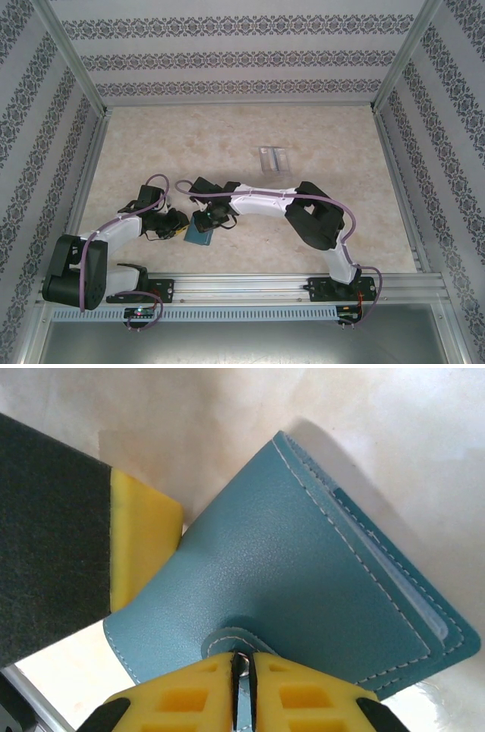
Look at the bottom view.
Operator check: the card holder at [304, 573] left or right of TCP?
right

